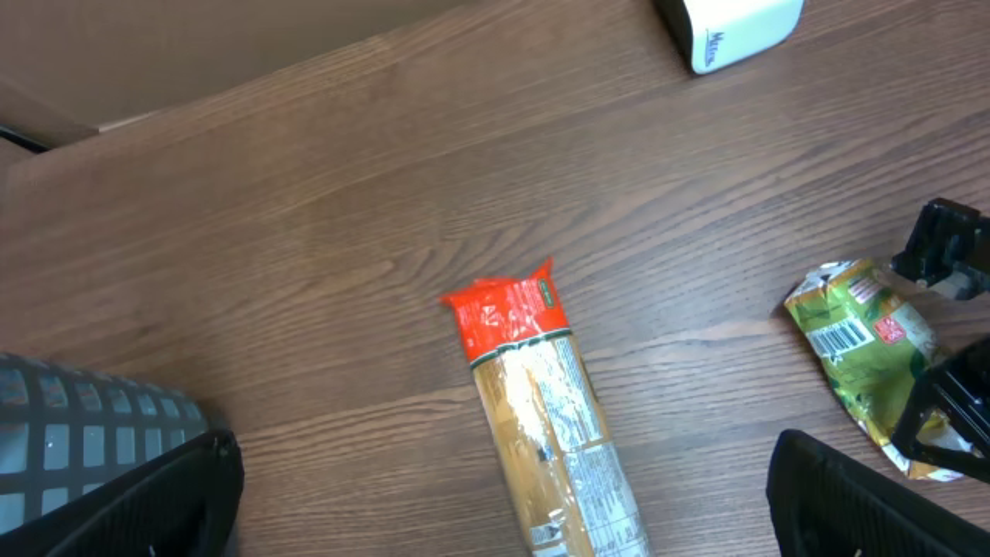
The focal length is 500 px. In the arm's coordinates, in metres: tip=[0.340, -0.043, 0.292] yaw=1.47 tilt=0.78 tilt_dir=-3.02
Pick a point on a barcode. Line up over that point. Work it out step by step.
Barcode: pixel (840, 338)
Going straight down, the gripper lands at: (577, 443)
Error right in the image ≈ 0.168 m
Error up in the image ≈ 0.064 m
Image right, in the arm's axes = (cos(yaw), sin(yaw)) = (cos(1.47), sin(1.47)) = (0.101, 0.995)
Image up, in the arm's axes = (-sin(yaw), cos(yaw)) = (-0.995, 0.101)
Move = error right × image right + error up × image up = 0.168 × (0.101, 0.995) + 0.064 × (-0.995, 0.101) = (-0.047, 0.174) m
New position = tip + move = (0.340, -0.043) + (-0.047, 0.174) = (0.293, 0.131) m
Distance to move = √((-0.047)² + 0.174²) = 0.180 m
Lined up to begin with (within 0.02 m)? 0.180 ≥ 0.02, so no
